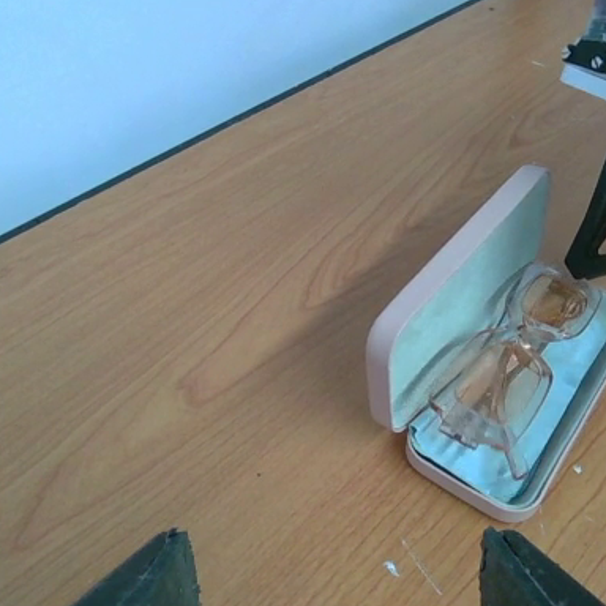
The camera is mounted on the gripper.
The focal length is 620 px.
Prompt: What distance is the sunglasses at [516, 357] from the robot's fingertips?
Response: About 0.249 meters

Prompt: Say how far the tool tip is from the case at [458, 289].
Response: About 0.211 meters

